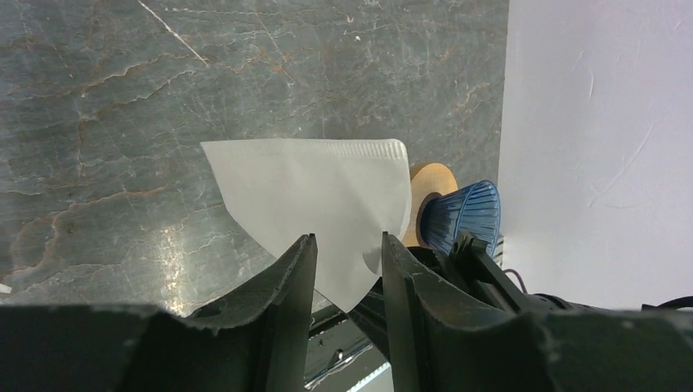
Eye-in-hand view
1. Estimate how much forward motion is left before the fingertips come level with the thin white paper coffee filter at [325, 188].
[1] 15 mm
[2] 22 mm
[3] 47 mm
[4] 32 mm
3
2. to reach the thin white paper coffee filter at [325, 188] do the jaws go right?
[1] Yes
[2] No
2
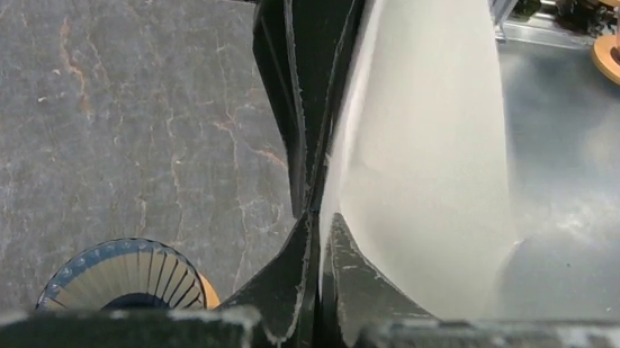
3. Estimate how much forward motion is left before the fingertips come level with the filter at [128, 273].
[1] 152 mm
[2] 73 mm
2
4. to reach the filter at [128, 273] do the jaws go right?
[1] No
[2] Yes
1
